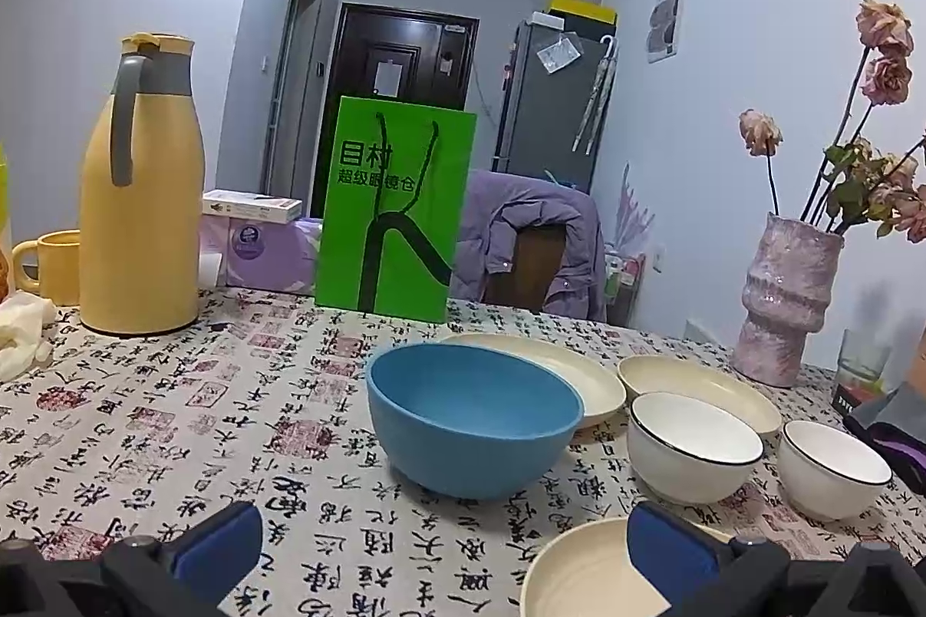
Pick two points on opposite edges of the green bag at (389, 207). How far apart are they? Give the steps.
True size ≈ 17.2 cm
Edge pixels: (326, 198), (459, 218)
Size in pixels = √((459 − 326)² + (218 − 198)²) = 134 px
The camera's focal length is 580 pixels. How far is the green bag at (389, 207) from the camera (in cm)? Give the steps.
Distance from the camera = focal length × true size / size in pixels = 580 × 17.2 / 134 = 74.4 cm
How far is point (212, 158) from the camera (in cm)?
267.0
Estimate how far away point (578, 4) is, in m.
2.96
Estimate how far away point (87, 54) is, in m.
2.38
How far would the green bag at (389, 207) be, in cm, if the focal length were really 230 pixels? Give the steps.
Distance from the camera = focal length × true size / size in pixels = 230 × 17.2 / 134 = 29.5 cm
